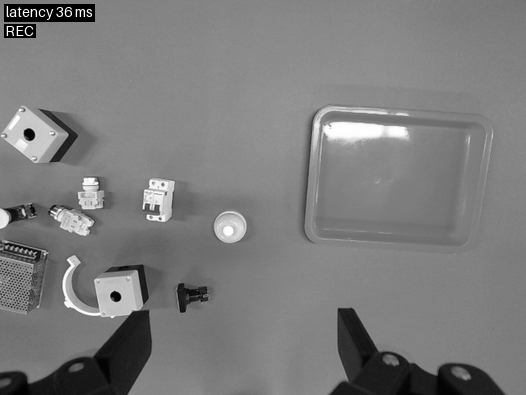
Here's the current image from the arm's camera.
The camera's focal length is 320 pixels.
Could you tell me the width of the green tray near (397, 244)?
about 33.4 centimetres

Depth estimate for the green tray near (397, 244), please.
about 61.4 centimetres

